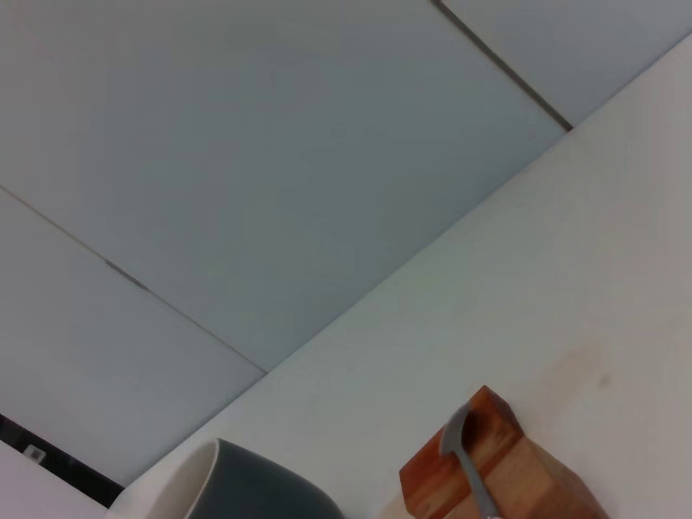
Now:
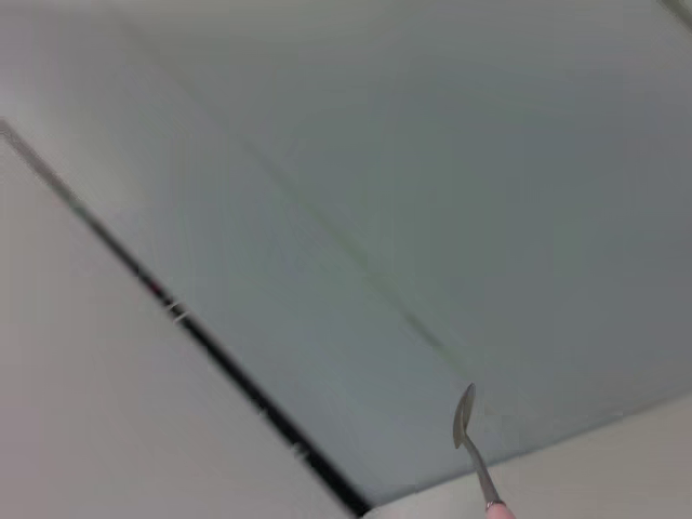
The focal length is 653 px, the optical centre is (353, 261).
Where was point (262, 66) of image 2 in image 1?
out of view
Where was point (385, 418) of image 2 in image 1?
[115, 386]
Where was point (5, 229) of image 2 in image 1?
out of view
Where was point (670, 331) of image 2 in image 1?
[355, 223]
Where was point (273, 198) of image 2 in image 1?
out of view
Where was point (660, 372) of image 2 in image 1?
[355, 266]
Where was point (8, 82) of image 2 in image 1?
out of view
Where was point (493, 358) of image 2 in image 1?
[206, 290]
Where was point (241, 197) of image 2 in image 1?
out of view
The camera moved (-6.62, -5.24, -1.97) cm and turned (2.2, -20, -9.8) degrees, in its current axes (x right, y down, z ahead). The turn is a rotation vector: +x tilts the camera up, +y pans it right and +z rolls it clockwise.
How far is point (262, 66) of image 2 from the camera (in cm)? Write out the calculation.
Match in image 1: out of view, so can't triangulate
Depth ≈ 65.8 cm
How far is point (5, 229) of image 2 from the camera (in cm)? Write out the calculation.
Match in image 1: out of view, so can't triangulate
Depth ≈ 94.7 cm
